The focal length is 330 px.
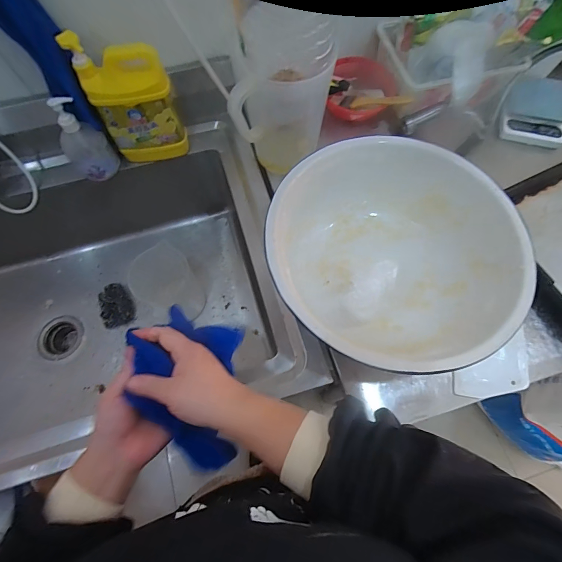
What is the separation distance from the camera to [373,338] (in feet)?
1.824

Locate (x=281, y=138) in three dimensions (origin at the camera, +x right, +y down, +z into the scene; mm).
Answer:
(0, -308, 709)

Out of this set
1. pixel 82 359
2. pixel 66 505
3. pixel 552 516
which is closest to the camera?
pixel 552 516

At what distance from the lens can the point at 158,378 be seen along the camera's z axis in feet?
1.085

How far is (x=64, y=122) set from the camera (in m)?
0.631

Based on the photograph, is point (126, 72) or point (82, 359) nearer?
point (126, 72)

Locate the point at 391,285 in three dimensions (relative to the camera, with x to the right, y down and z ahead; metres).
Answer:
(0.184, 0.007, 0.545)

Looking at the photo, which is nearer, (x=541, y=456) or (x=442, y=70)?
(x=442, y=70)

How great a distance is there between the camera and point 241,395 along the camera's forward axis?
0.315 meters

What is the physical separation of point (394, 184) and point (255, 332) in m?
0.486

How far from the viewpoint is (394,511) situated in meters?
0.226

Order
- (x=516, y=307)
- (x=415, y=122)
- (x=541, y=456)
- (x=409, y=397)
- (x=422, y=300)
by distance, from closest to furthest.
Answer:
(x=516, y=307)
(x=409, y=397)
(x=422, y=300)
(x=415, y=122)
(x=541, y=456)

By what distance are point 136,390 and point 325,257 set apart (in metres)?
0.430

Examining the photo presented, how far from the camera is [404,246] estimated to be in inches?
25.42

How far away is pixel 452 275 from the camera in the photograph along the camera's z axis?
594 mm

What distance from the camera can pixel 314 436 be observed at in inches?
11.31

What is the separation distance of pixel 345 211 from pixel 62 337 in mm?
820

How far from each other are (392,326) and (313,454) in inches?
13.91

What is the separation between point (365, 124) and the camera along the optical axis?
0.798m

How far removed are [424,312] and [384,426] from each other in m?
0.377

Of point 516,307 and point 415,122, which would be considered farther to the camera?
point 415,122

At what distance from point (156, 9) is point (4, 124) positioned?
1.717ft

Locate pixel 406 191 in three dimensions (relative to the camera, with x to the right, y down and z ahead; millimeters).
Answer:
(236, -167, 615)
